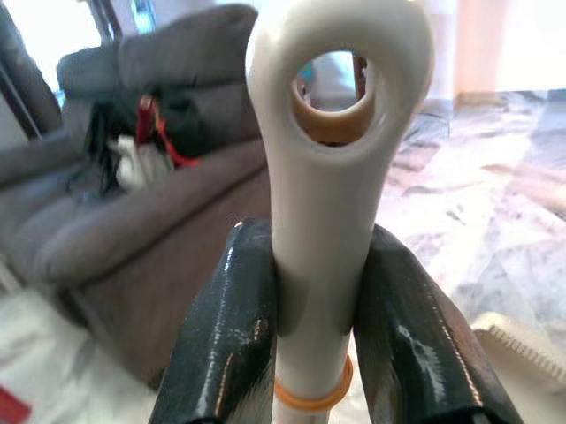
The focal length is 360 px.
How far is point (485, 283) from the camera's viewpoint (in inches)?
43.53

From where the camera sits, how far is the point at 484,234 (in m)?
1.303

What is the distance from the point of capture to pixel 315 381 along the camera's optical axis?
0.095m

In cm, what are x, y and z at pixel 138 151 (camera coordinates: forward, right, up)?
(103.7, -42.9, 17.4)

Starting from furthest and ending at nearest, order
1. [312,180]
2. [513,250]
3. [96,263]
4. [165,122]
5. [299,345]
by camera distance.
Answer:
[513,250], [165,122], [96,263], [299,345], [312,180]

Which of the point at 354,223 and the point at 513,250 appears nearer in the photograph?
the point at 354,223

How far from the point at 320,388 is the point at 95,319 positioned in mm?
900

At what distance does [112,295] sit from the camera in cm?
81.3

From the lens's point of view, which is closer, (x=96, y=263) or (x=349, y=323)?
(x=349, y=323)

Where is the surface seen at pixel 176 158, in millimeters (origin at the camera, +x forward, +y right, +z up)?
(954, -293, 141)

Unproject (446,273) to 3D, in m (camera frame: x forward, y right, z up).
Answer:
(1.181, 0.527, -0.205)

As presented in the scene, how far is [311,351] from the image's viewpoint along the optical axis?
3.40 inches

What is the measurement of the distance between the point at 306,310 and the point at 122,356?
96.4 cm

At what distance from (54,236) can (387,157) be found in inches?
37.70

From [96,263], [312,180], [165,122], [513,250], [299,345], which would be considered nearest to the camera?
[312,180]

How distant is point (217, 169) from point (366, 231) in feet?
3.014

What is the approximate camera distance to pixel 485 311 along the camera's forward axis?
1019mm

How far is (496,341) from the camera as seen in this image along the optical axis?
49.3 cm

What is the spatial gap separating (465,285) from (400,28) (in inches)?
47.41

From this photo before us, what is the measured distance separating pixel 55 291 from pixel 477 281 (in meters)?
1.206

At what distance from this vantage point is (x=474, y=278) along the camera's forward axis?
113.3 cm

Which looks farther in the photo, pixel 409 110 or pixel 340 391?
pixel 340 391

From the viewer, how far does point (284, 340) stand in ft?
0.281
